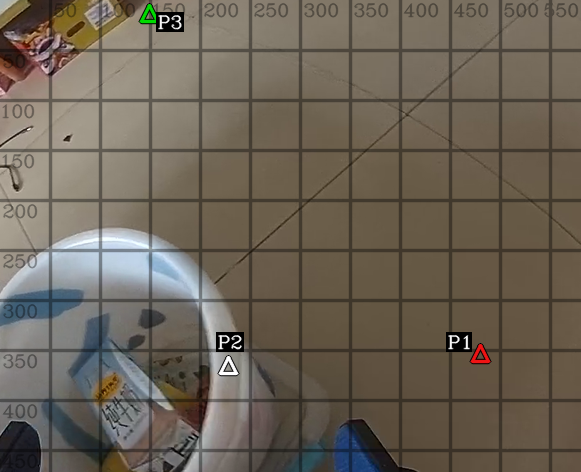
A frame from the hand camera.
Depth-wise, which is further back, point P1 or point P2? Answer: point P1
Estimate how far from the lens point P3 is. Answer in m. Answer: 1.022 m
